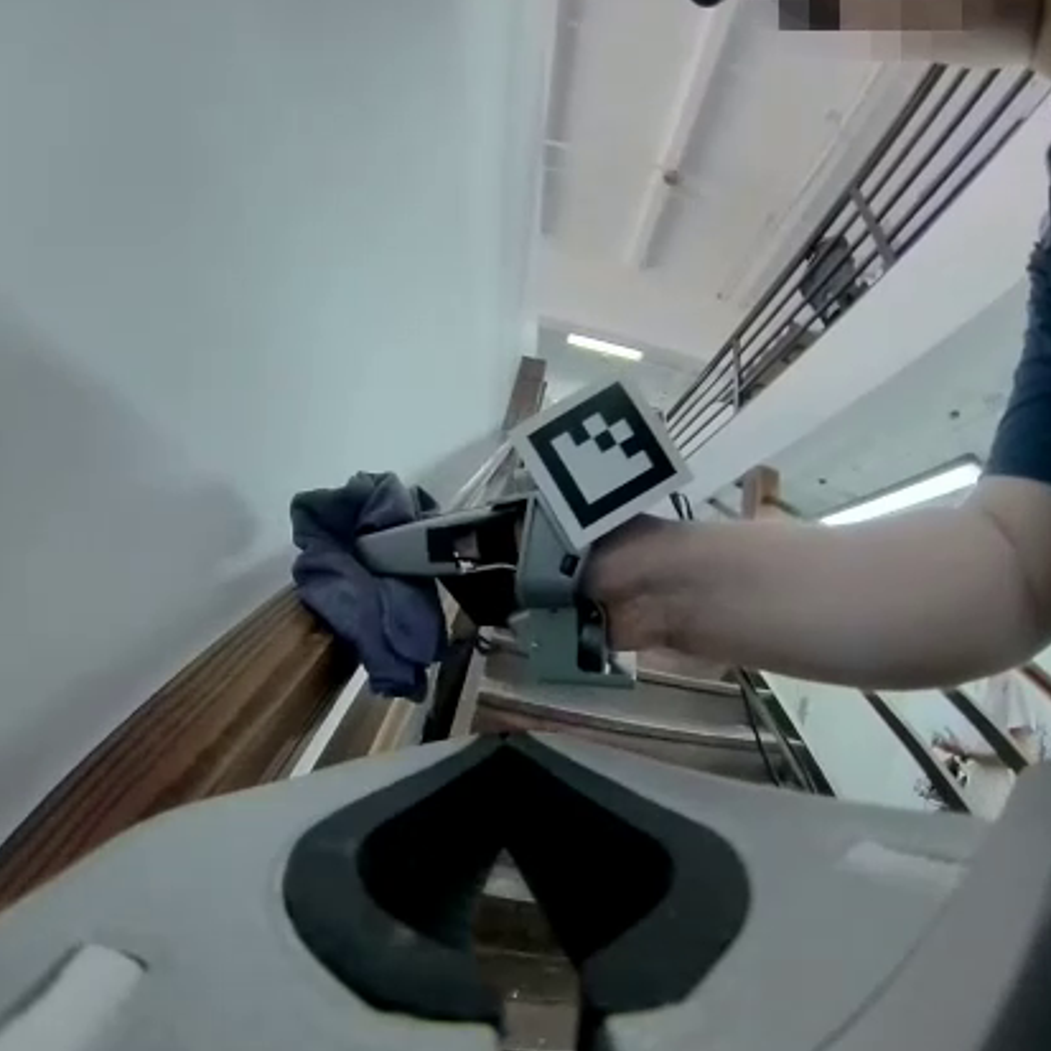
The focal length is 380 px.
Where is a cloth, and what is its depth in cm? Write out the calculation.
Position in the image: (357, 568)
Edges: (299, 593), (434, 582)
Size in the image = sqrt((434 - 299)**2 + (593 - 582)**2) = 135 px
Actual size ~ 7.9 cm
Distance from the camera = focal length * actual size / size in the image = 380 * 7.9 / 135 = 22.2 cm
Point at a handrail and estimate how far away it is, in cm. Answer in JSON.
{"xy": [184, 726], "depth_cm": 11.4}
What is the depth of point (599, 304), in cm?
425.2
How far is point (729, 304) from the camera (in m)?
4.09
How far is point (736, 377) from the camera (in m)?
2.36
